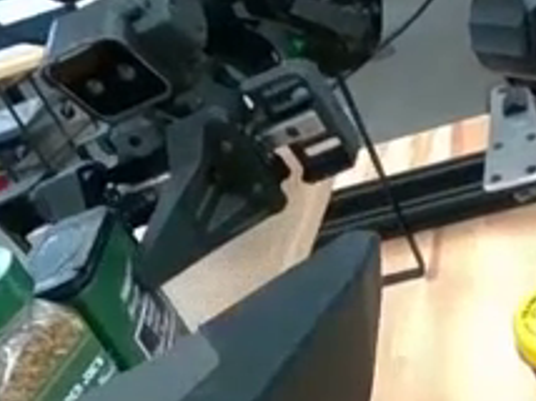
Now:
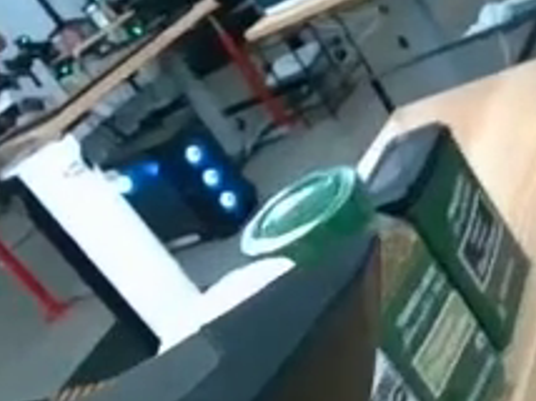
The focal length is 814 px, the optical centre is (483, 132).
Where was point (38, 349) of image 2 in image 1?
out of view
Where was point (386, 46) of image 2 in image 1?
hidden
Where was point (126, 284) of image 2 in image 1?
out of view
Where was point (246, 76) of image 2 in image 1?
out of view
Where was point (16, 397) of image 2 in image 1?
out of view
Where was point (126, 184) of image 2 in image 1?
out of view
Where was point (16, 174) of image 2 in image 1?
out of view
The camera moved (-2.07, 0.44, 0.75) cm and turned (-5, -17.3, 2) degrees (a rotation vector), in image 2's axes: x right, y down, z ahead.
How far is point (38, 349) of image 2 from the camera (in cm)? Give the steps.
Same point in image 1: out of view, so can't triangulate
Depth by eye ≈ 337.8 cm
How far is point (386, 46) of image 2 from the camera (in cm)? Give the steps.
Same point in image 1: hidden, so can't triangulate
Depth by eye ≈ 459.9 cm
